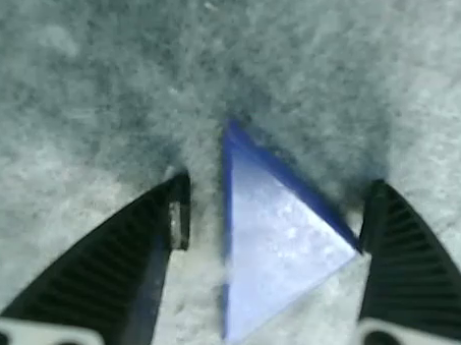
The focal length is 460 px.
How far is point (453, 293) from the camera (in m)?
0.083
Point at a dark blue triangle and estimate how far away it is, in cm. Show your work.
Position in the image: (288, 241)
Edge pixels: (225, 231), (350, 230)
Size in the image = sqrt((350 - 225)**2 + (231 - 230)**2) = 125 px
Actual size ~ 3.1 cm
Distance = focal length * actual size / size in the image = 460 * 3.1 / 125 = 11.4 cm
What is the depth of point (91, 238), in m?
0.095
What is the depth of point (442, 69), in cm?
10.6
